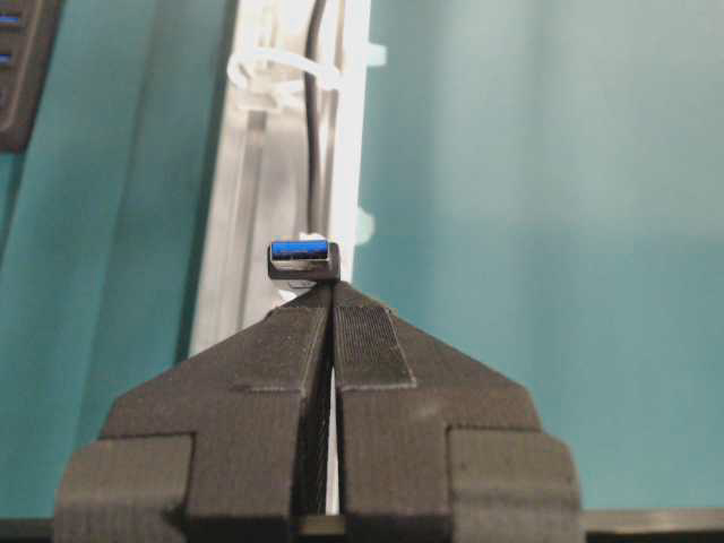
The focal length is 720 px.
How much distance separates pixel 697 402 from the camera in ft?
1.01

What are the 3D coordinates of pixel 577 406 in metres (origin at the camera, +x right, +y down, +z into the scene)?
(0.096, 0.059, 0.303)

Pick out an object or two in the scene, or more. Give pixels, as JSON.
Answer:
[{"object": "USB plug", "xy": [303, 258]}]

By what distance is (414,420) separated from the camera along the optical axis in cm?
8.1

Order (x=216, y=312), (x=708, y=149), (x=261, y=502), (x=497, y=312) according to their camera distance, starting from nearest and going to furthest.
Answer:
1. (x=261, y=502)
2. (x=216, y=312)
3. (x=497, y=312)
4. (x=708, y=149)

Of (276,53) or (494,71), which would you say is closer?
(276,53)

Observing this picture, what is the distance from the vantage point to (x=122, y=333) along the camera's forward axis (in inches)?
11.65

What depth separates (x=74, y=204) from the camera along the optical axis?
31.3cm

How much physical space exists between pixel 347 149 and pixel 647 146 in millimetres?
149

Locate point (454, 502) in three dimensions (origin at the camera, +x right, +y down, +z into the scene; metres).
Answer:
(0.011, 0.024, 0.072)

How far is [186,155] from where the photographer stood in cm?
32.5

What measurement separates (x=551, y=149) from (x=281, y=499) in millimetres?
301

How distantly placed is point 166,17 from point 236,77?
0.201 ft

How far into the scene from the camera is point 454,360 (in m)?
0.10

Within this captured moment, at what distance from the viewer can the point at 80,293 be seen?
0.985 ft

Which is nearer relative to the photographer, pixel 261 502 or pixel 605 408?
pixel 261 502

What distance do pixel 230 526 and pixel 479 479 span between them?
0.083 feet

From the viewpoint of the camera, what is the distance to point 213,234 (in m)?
0.29
